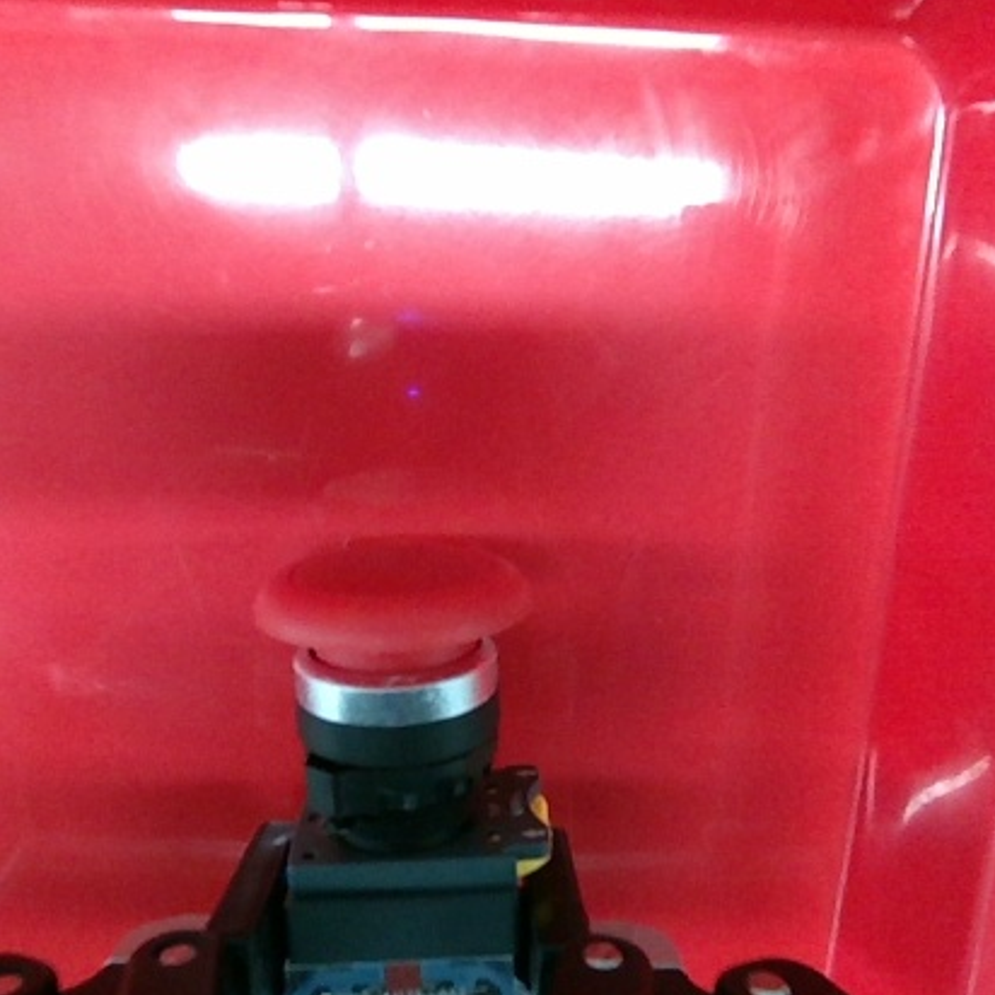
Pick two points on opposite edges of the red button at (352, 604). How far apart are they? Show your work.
Real size ≈ 4.2 cm
Endpoints: (254, 604), (527, 604)
Size in pixels = 527 - 254 = 273 px
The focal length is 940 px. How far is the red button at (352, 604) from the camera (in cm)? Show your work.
Distance = focal length * real size / size in pixels = 940 * 4.2 / 273 = 14.5 cm
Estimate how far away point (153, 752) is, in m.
0.167
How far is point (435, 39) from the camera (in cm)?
14.0
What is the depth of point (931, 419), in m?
0.157
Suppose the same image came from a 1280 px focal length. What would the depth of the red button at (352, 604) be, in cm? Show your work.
Distance = focal length * real size / size in pixels = 1280 * 4.2 / 273 = 19.7 cm
